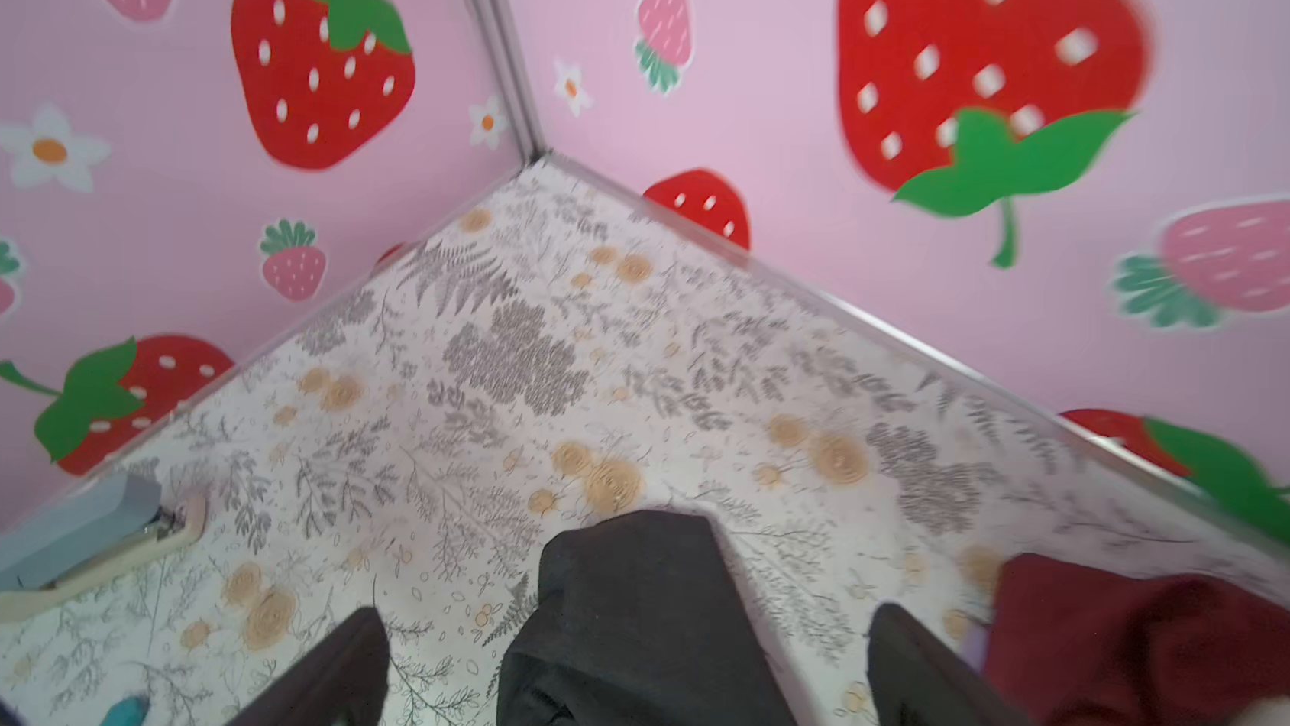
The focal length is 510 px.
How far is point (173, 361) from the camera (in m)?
0.54
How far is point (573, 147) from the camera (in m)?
0.67
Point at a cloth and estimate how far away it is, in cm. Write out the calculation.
Pixel: (639, 693)
Edge pixels: (502, 663), (766, 663)
Apparent span = 766 − 502 = 264 px
True span ≈ 14.2 cm
Distance from the camera = focal length × true span / apparent span = 510 × 14.2 / 264 = 27.4 cm
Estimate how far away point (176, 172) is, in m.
0.47
